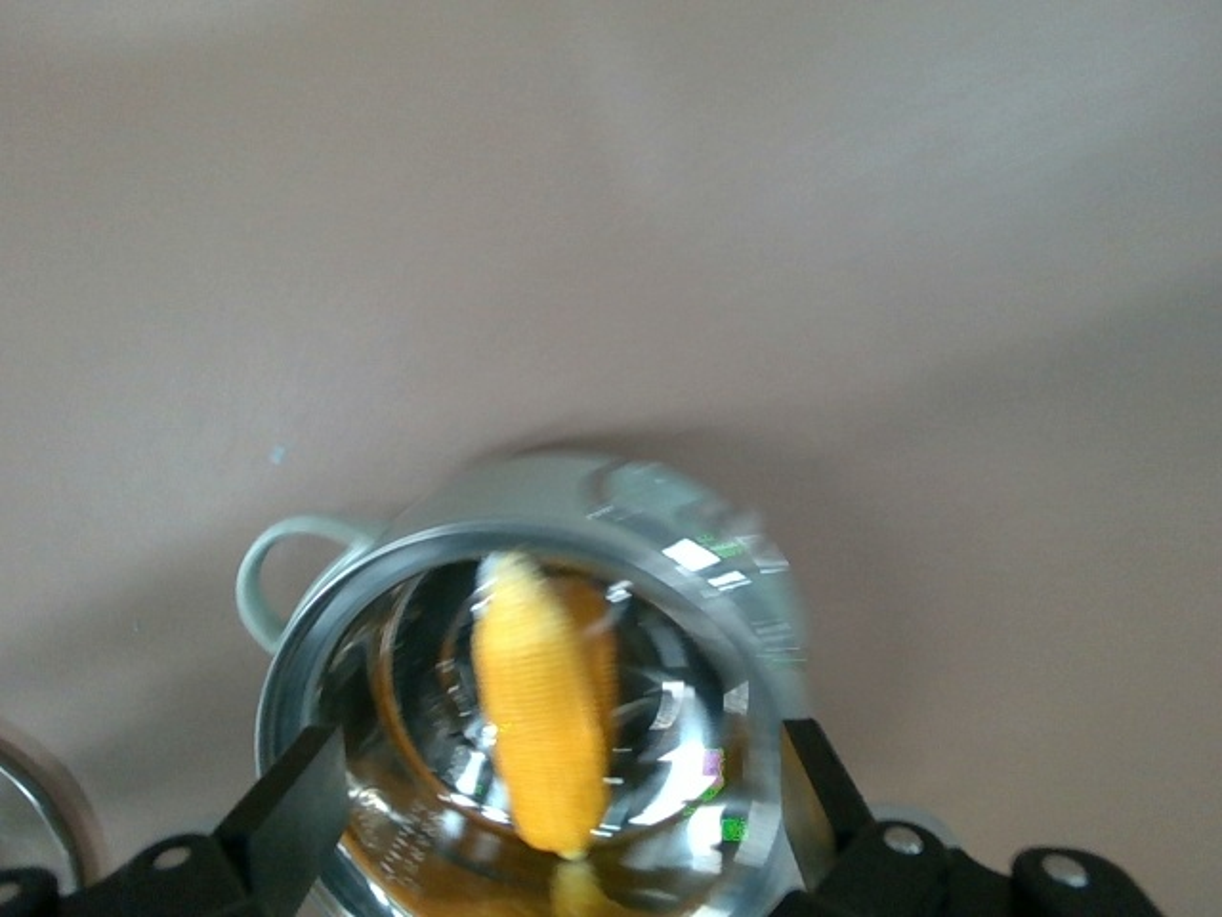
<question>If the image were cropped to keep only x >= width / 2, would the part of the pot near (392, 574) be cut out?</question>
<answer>yes</answer>
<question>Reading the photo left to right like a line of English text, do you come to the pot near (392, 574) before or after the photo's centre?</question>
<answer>before</answer>
